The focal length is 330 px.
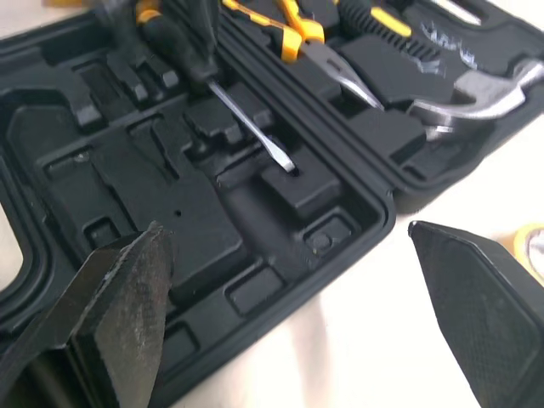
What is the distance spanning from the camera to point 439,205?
0.602ft

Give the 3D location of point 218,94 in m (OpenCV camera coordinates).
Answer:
(-0.033, -0.066, 0.200)

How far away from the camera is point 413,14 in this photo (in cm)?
24.5

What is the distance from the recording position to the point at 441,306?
0.084 m

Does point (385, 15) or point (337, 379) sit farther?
point (385, 15)

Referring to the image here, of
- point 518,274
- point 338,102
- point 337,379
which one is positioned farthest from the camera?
point 338,102

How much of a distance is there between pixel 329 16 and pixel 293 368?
23.3cm

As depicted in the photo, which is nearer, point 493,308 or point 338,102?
point 493,308

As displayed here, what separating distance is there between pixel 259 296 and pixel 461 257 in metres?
0.096

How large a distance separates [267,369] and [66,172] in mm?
147

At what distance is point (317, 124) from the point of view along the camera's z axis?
0.604 feet

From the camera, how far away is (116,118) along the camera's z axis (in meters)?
0.199

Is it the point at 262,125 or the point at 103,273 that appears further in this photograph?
the point at 262,125

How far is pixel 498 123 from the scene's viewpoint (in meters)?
0.192

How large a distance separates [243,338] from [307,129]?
113mm

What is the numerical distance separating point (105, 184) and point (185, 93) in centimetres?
7.9

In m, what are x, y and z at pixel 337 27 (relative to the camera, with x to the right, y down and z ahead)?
(0.047, -0.130, 0.244)

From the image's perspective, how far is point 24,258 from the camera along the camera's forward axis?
0.142 m

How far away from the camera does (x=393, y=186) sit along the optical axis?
0.167 metres

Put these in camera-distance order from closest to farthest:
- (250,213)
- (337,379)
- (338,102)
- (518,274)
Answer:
(518,274) → (337,379) → (250,213) → (338,102)

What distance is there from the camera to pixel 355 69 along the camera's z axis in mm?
214

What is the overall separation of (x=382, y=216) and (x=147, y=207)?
112 millimetres

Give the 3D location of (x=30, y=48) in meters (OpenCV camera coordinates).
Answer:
(-0.153, -0.098, 0.210)
